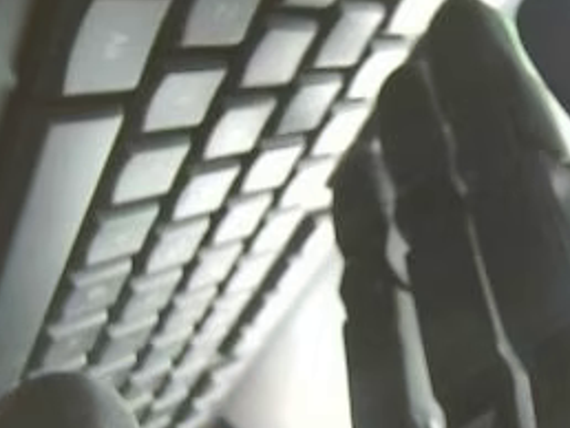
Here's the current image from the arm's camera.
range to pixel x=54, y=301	17.9 cm
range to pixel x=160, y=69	14.1 cm
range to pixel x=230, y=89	15.8 cm
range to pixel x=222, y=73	15.2 cm
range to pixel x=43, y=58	12.6 cm
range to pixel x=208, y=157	17.0 cm
